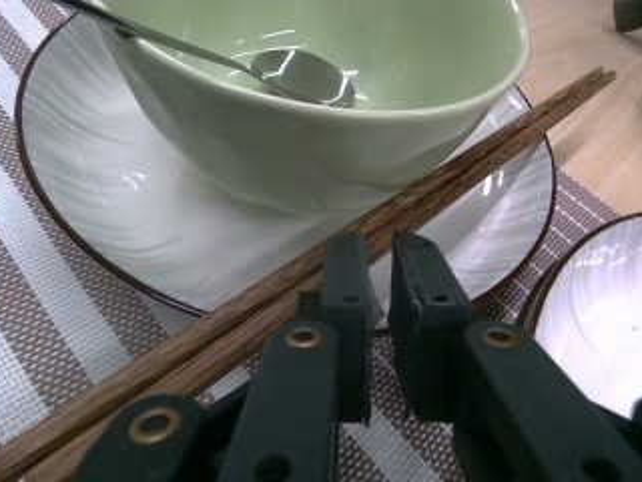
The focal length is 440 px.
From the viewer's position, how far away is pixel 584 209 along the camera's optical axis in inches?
7.64

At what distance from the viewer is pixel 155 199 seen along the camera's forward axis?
0.157 m

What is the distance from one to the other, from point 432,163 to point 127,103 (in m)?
0.122

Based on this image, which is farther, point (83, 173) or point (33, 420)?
point (83, 173)

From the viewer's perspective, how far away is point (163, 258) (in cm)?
14.5

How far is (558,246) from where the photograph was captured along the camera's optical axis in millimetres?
178

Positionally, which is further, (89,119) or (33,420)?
(89,119)

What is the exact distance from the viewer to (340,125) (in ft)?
0.293

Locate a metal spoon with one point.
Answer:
[301, 77]

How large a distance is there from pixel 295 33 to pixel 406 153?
0.342 feet

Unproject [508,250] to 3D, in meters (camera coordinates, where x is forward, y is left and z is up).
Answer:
(0.138, -0.060, -0.003)

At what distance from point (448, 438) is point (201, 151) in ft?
0.352

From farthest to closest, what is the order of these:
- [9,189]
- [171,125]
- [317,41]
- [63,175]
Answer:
[317,41] → [9,189] → [63,175] → [171,125]

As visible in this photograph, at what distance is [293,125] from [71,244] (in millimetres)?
96

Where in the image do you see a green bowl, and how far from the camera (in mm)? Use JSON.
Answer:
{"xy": [311, 129], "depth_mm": 91}

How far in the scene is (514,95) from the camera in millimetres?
180

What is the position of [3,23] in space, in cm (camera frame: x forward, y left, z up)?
(19.7, 14.3, 9.8)

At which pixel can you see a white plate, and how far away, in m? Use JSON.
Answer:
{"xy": [111, 201], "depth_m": 0.142}

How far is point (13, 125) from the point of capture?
0.166 meters

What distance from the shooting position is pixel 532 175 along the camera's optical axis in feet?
0.519
